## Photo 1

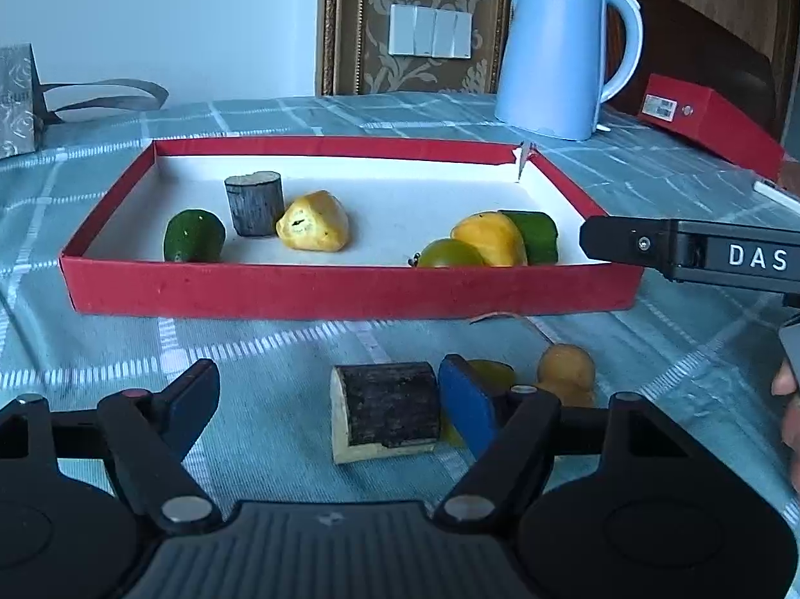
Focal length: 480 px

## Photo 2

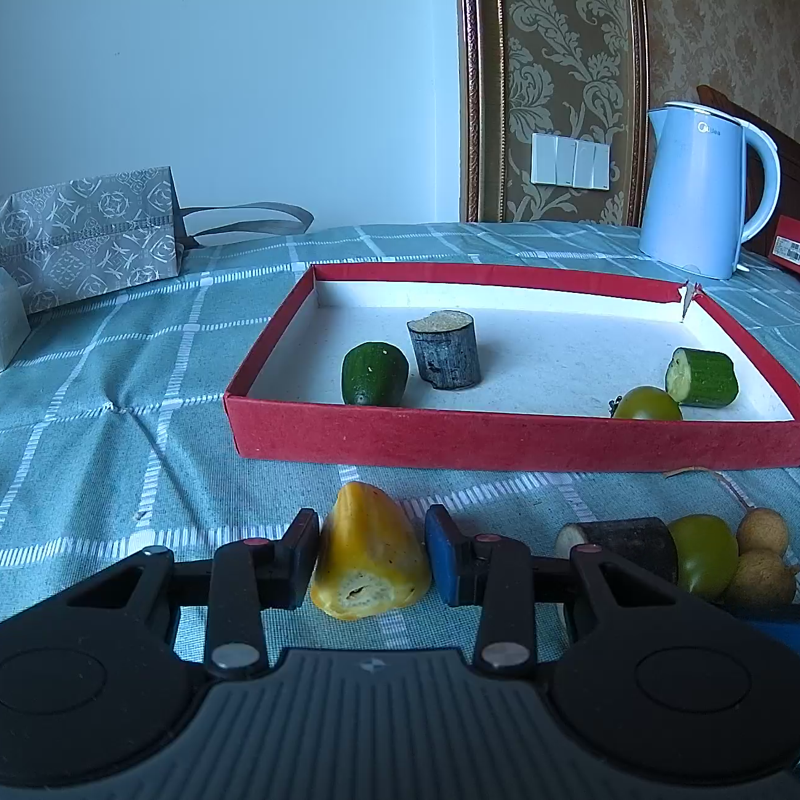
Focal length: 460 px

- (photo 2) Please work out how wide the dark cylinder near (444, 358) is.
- 3.3 cm
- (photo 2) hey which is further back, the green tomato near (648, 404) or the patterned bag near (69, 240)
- the patterned bag
